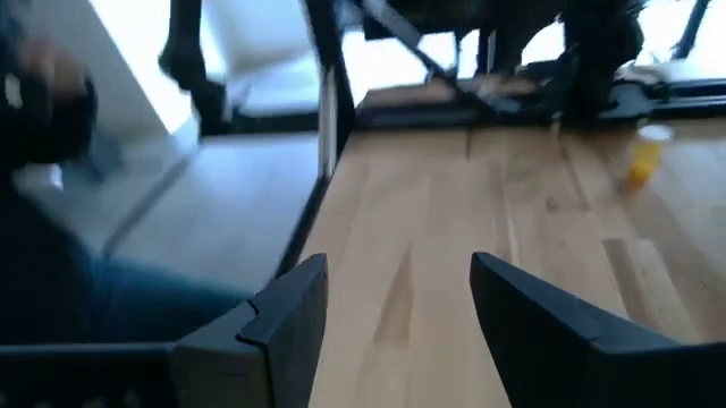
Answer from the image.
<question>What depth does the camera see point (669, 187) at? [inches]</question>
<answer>16.0 in.</answer>
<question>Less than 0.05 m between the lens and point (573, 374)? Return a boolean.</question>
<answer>False</answer>
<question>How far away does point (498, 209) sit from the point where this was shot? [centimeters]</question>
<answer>42.5 cm.</answer>
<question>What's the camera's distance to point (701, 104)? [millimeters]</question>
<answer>483 mm.</answer>
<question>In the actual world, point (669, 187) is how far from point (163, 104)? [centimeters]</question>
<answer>308.8 cm.</answer>
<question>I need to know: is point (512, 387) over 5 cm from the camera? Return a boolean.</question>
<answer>True</answer>
